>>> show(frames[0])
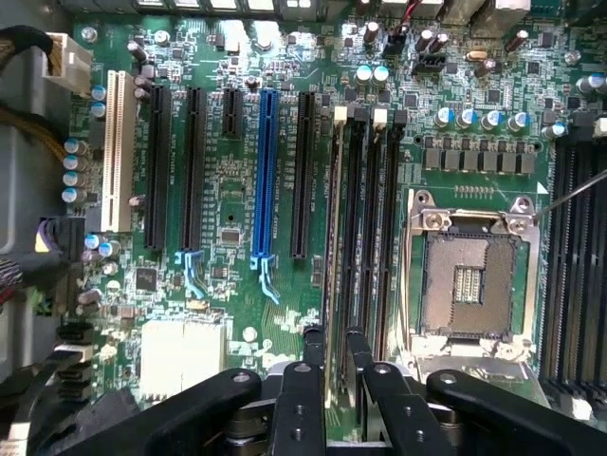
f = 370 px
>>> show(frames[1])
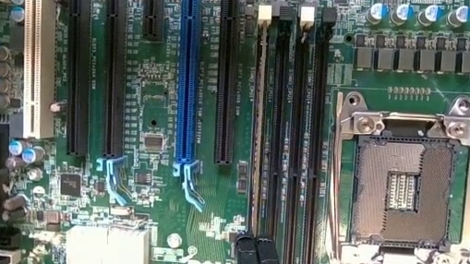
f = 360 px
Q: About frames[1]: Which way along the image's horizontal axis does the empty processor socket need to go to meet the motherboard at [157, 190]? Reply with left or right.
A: left
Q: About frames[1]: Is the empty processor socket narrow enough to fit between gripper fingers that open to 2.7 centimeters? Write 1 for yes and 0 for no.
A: 0
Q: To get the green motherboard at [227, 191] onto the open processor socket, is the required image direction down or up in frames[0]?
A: down
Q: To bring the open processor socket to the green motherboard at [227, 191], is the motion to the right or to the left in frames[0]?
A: left
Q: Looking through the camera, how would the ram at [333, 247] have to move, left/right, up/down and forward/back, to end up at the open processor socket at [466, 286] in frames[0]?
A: right: 7.5 centimeters / down: 2.2 centimeters / forward: 0.1 centimeters
